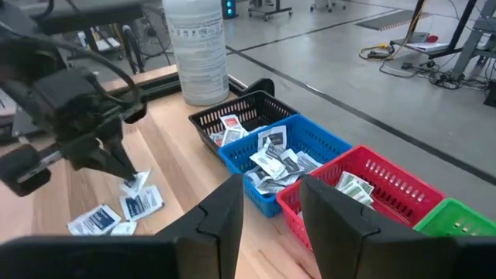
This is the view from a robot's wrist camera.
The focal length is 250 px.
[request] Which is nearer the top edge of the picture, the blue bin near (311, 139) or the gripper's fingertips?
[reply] The blue bin near (311, 139).
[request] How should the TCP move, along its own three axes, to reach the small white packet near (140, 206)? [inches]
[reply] Left by 6.3 in / down by 5.9 in / forward by 7.7 in.
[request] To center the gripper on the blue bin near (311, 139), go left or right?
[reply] Right.
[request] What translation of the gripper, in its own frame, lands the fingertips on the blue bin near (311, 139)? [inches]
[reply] Right by 3.4 in / down by 3.2 in / forward by 10.8 in.
